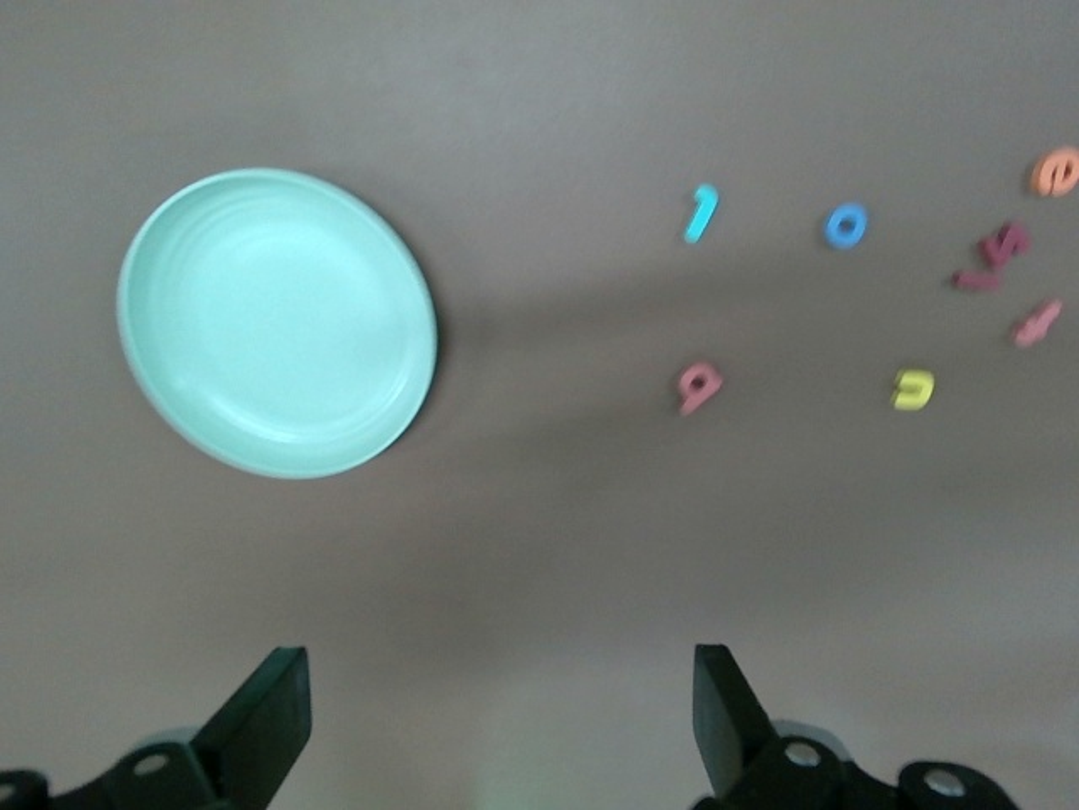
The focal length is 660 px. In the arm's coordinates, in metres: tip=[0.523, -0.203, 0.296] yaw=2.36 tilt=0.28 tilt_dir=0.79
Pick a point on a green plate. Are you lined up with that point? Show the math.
Green plate: pixel (279, 323)
Spot straight below the gripper: (527, 343)
Error right in the image ≈ -0.164 m
Error up in the image ≈ 0.019 m
Image right, in the arm's axes = (cos(yaw), sin(yaw)) = (cos(2.36), sin(2.36)) = (-0.710, 0.704)
Image up, in the arm's axes = (-sin(yaw), cos(yaw)) = (-0.704, -0.710)
Move = error right × image right + error up × image up = -0.164 × (-0.710, 0.704) + 0.019 × (-0.704, -0.710) = (0.103, -0.129) m
Goal = tip + move = (0.523, -0.203) + (0.103, -0.129) = (0.626, -0.332) m
Length of the move = √(0.103² + (-0.129)²) = 0.165 m
Lined up (within 0.02 m)? 0.165 ≥ 0.02, so no
